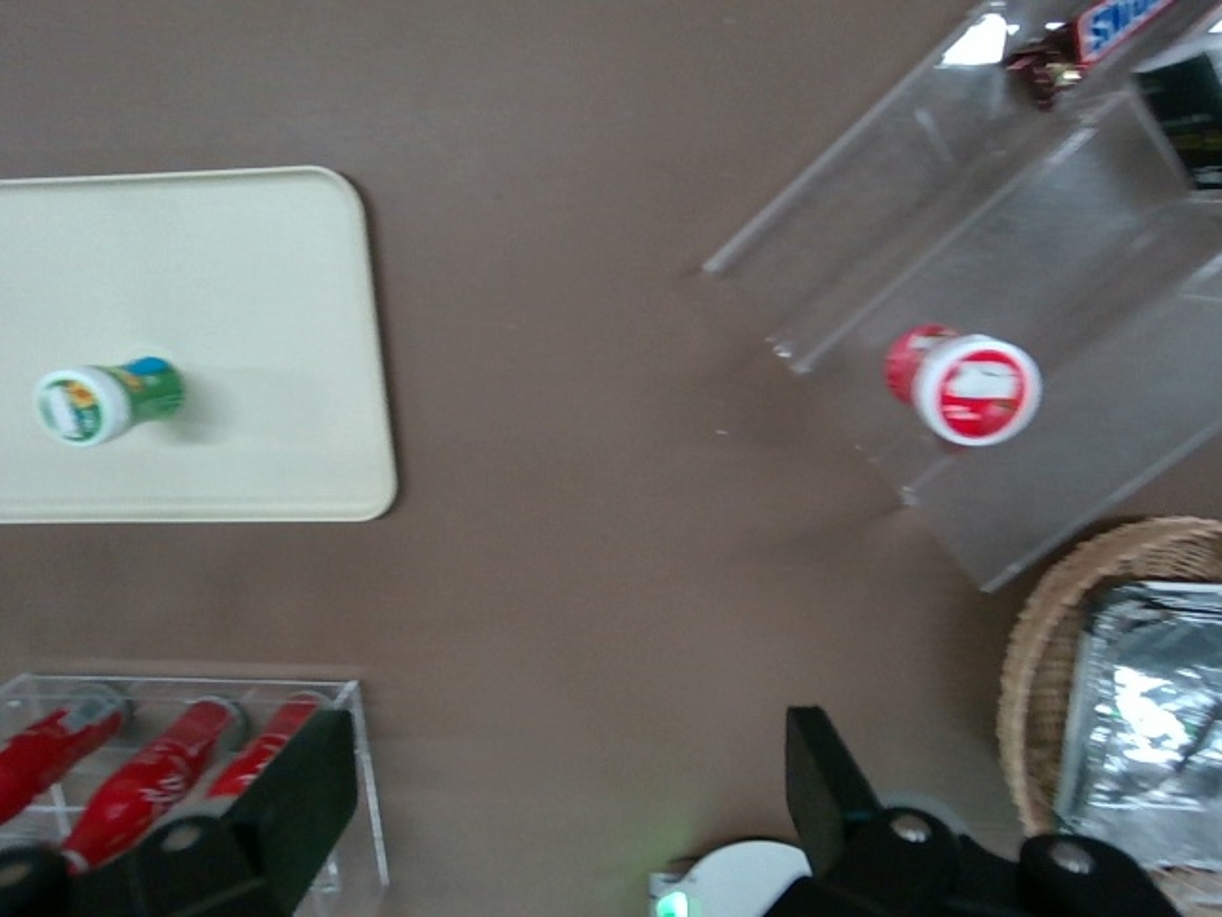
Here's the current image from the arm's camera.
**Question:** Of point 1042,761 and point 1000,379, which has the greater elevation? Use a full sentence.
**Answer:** The one that's higher is point 1000,379.

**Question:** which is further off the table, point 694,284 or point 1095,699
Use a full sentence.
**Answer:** The one that's higher is point 1095,699.

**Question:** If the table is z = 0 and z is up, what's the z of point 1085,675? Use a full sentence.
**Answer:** Relative to the table, the height of point 1085,675 is 2.9 in.

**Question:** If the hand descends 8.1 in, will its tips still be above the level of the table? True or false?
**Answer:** True

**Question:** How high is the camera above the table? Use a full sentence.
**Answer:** The lens's height over the table is 21.5 in.

